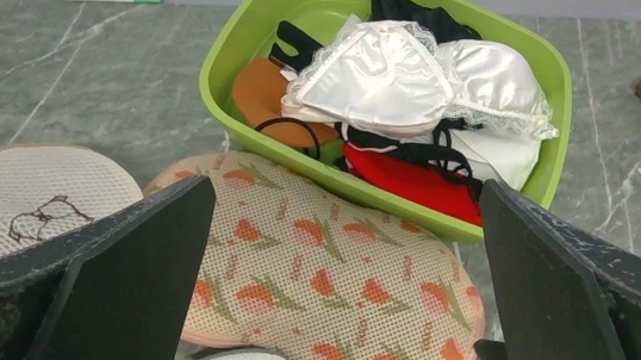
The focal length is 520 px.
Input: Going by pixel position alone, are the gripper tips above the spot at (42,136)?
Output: no
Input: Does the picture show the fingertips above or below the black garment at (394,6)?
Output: below
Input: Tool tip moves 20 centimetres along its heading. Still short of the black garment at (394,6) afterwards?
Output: yes
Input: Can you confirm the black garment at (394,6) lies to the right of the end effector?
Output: yes
